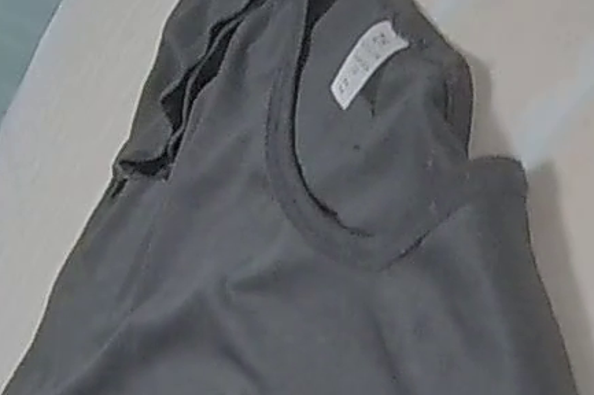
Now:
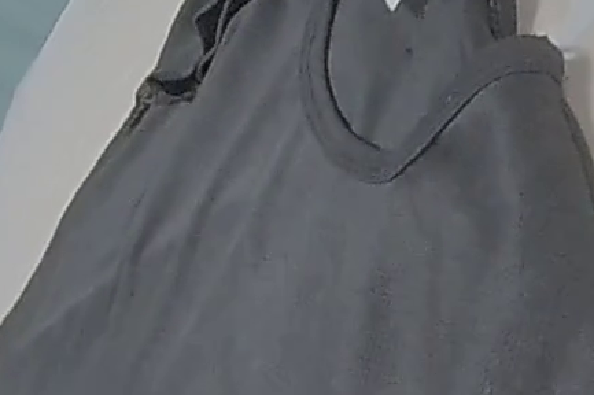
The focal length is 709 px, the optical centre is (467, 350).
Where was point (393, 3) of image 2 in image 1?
[346, 101]
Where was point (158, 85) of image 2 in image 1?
[131, 165]
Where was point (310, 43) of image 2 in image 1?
[275, 126]
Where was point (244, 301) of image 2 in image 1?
out of view
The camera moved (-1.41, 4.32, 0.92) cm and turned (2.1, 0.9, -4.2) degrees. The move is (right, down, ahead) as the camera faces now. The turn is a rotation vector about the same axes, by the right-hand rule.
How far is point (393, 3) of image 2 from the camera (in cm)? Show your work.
Match in image 1: (346, 101)
Lens distortion: too large to triangulate
Depth by eye ~ 22.8 cm
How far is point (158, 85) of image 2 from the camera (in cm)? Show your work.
Match in image 1: (131, 165)
Lens distortion: too large to triangulate
Depth by eye ~ 37.3 cm
